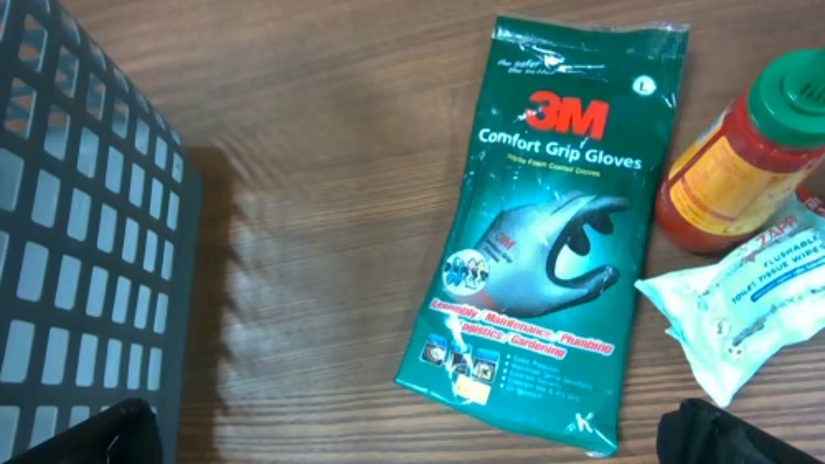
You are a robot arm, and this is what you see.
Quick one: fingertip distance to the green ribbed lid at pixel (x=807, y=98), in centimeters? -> 21.5
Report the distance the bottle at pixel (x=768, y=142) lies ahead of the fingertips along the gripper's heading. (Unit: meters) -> 0.156
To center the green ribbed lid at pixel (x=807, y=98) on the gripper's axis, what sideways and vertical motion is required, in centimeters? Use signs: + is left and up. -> [-15.6, 2.9]
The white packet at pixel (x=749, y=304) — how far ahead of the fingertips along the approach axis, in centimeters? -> 18.6
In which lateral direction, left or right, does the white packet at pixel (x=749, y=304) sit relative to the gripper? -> right
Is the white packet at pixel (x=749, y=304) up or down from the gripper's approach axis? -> down
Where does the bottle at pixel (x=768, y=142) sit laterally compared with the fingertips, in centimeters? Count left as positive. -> -15.2
